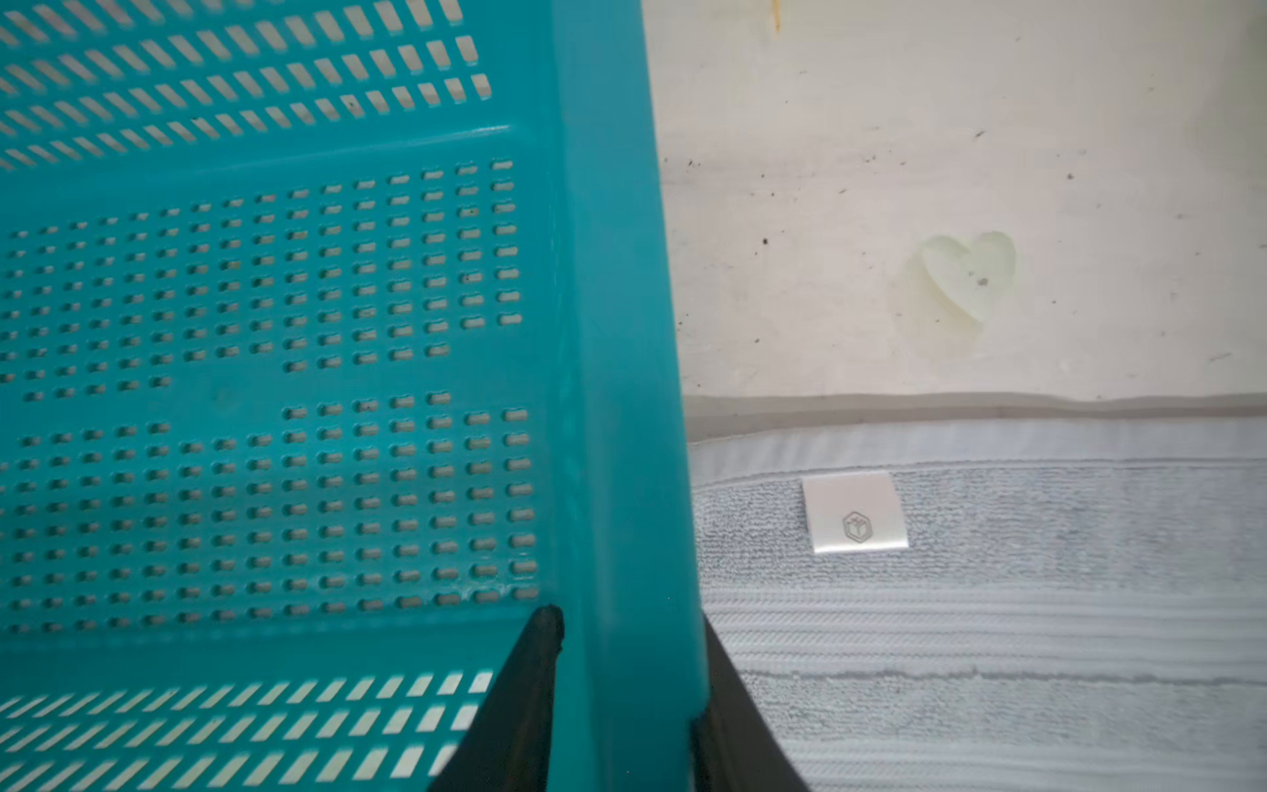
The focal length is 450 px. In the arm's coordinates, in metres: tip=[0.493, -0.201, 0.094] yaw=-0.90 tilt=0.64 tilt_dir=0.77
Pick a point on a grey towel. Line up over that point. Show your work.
Grey towel: at (1028, 618)
Going straight down, the gripper lands at: (614, 638)
Offset right in the picture ≈ 0.139 m
Offset up in the picture ≈ -0.017 m (as if seen from straight overhead; perspective puts the point's pixel above the landing spot)
Picture right, in the arm's axes = (cos(yaw), sin(yaw)) = (cos(-0.90), sin(-0.90)) = (0.622, -0.783)
Picture up, in the arm's axes = (-sin(yaw), cos(yaw)) = (0.783, 0.622)
Move = offset right × picture right + offset up × picture up = 0.139 × (0.622, -0.783) + (-0.017) × (0.783, 0.622) = (0.073, -0.119) m
New position = tip + move = (0.493, -0.201) + (0.073, -0.119) = (0.566, -0.320) m
Length of the move = √(0.073² + (-0.119)²) = 0.140 m
Lined up already (within 0.02 m)? 0.140 ≥ 0.02, so no
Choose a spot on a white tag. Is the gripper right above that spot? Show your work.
White tag: at (855, 513)
Going straight down, the gripper lands at: (614, 638)
Offset right in the picture ≈ 0.083 m
Offset up in the picture ≈ 0.016 m
Picture right, in the arm's axes = (cos(yaw), sin(yaw)) = (cos(-0.90), sin(-0.90)) = (0.622, -0.783)
Picture up, in the arm's axes = (-sin(yaw), cos(yaw)) = (0.783, 0.622)
Move = offset right × picture right + offset up × picture up = 0.083 × (0.622, -0.783) + 0.016 × (0.783, 0.622) = (0.064, -0.055) m
New position = tip + move = (0.493, -0.201) + (0.064, -0.055) = (0.557, -0.256) m
Length of the move = √(0.064² + (-0.055)²) = 0.084 m
Lined up (within 0.02 m)? 0.084 ≥ 0.02, so no
